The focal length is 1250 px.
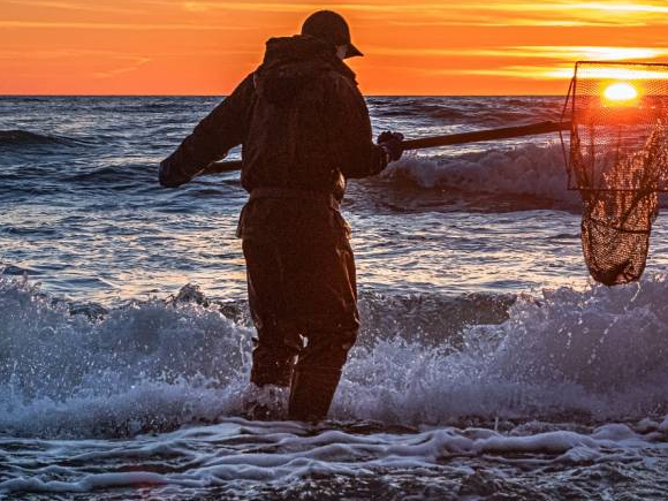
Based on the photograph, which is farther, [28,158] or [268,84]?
[28,158]

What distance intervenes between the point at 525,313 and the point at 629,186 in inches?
113

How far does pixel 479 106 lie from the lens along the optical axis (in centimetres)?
3825

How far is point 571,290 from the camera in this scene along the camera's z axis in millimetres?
9583

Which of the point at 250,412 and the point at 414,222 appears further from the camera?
the point at 414,222

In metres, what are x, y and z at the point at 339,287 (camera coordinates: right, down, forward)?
(0.03, 0.20, 6.68)

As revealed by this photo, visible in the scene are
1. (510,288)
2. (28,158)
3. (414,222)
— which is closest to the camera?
(510,288)

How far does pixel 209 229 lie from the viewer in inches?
654

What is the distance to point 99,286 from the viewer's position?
12.5m

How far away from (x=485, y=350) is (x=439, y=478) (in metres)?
2.86

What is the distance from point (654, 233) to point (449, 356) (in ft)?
24.4

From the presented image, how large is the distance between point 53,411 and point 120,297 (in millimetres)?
3761

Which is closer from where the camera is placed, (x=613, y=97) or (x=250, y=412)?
(x=613, y=97)

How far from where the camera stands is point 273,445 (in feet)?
22.2

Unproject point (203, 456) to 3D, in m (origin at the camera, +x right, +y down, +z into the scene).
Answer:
(-0.70, 1.10, 6.71)

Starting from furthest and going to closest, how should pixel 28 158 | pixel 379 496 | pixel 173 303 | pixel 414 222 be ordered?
1. pixel 28 158
2. pixel 414 222
3. pixel 173 303
4. pixel 379 496

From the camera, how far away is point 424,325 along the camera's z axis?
10.7m

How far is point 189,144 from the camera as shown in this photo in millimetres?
6838

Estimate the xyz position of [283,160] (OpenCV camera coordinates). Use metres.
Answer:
(-0.26, -0.47, 6.51)

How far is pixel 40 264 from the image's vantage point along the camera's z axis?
13918mm

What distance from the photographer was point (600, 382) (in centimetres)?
849

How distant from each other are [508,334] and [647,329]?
1017mm

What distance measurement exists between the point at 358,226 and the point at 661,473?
11.1 metres
